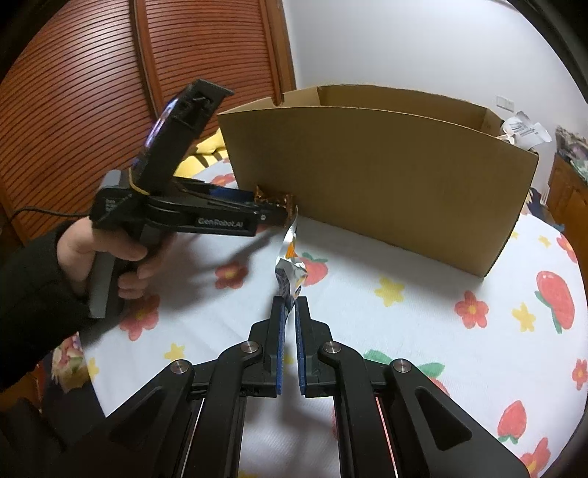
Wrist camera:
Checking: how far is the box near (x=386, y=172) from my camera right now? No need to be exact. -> 153 mm
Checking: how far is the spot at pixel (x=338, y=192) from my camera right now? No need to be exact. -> 197 mm
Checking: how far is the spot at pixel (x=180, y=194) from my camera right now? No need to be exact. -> 144 mm
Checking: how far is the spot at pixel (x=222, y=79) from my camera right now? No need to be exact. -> 787 mm
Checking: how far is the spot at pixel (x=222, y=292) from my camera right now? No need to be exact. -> 191 mm
